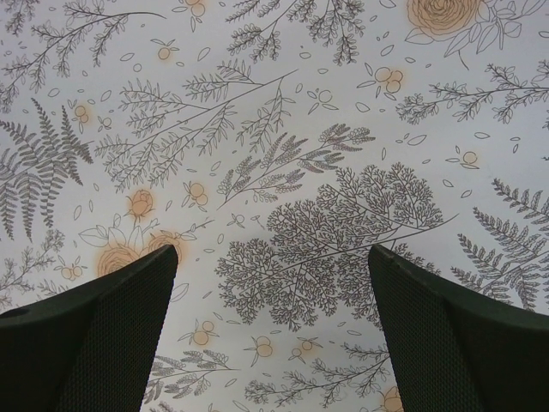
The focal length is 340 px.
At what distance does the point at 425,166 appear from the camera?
0.203 meters

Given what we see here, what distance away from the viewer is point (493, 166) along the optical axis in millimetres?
196

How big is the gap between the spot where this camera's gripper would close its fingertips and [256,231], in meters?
0.080

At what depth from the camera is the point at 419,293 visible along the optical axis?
9.7 cm

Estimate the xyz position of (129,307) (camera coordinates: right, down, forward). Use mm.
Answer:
(-44, 30, 102)

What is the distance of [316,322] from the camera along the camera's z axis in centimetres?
22.5

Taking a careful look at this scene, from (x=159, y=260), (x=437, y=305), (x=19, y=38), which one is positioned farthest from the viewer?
(x=19, y=38)

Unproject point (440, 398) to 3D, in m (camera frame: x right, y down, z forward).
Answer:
(0.042, 0.048, 0.085)

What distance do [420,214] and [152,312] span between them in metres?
0.163

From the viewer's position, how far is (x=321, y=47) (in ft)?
0.690

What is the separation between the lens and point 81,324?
7.7cm

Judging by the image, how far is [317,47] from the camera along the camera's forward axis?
0.691ft

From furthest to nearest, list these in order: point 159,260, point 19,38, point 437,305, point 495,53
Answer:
point 19,38 → point 495,53 → point 159,260 → point 437,305

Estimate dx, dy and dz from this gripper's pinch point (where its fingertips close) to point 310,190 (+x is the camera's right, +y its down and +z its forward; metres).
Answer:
(0.024, -0.031, 0.070)

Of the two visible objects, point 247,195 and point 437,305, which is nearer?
point 437,305

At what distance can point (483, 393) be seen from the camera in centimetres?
6.8

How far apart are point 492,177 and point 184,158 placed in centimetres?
19.6

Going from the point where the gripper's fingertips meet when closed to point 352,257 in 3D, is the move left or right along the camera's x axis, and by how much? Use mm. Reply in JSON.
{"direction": "right", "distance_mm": 52}

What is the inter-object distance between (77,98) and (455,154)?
0.863ft

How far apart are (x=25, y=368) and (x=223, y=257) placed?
0.572 feet

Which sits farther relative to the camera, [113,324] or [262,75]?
[262,75]

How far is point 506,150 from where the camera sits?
0.194m

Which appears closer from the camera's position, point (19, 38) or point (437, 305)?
point (437, 305)

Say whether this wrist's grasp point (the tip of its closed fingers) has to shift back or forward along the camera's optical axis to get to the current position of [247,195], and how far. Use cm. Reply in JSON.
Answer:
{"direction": "forward", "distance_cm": 7.8}

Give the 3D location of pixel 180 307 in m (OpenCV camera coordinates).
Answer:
(-0.068, 0.071, 0.244)

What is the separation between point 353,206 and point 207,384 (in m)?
0.167

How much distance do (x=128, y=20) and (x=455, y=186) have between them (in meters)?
0.246
